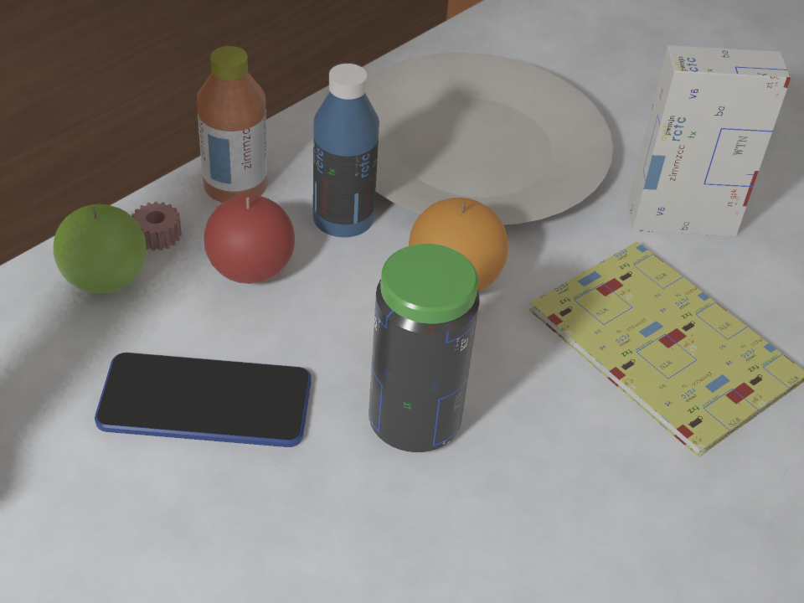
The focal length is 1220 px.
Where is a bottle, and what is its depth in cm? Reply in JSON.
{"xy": [232, 128], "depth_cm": 102.2}
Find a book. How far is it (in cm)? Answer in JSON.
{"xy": [668, 347], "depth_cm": 97.9}
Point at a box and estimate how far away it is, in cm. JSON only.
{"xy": [706, 139], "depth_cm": 101.3}
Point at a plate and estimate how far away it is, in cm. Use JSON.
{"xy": [486, 136], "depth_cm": 116.4}
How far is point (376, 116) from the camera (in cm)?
100.0
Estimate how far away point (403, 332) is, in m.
0.81
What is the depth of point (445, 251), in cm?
83.0
